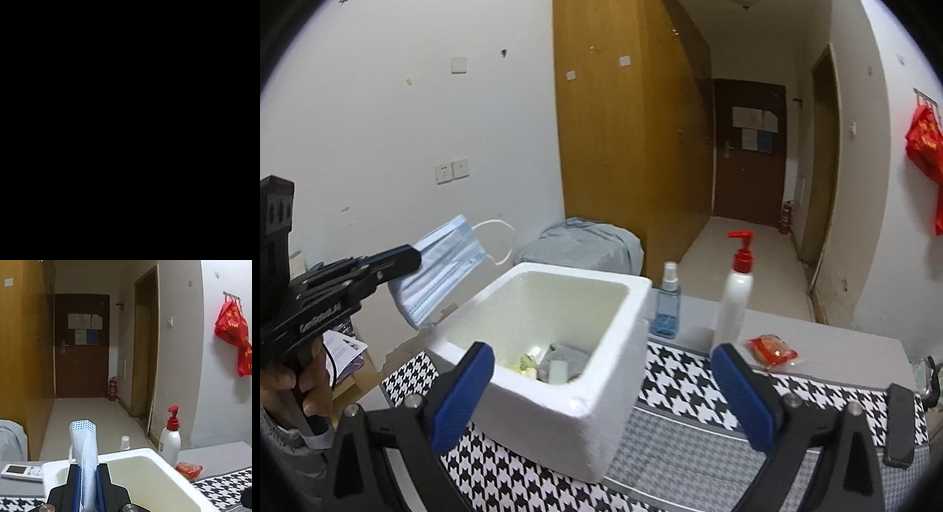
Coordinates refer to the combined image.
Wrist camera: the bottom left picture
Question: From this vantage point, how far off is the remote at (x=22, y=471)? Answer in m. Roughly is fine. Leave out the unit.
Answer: 0.43

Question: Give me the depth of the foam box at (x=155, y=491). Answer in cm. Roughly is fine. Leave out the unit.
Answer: 27

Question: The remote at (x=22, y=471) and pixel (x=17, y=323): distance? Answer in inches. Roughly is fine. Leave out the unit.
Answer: 42

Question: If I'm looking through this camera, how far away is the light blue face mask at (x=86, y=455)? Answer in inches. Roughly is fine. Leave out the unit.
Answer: 5

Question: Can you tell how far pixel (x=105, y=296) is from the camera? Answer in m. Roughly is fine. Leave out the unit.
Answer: 3.72

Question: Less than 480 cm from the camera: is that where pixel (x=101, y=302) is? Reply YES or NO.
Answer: YES

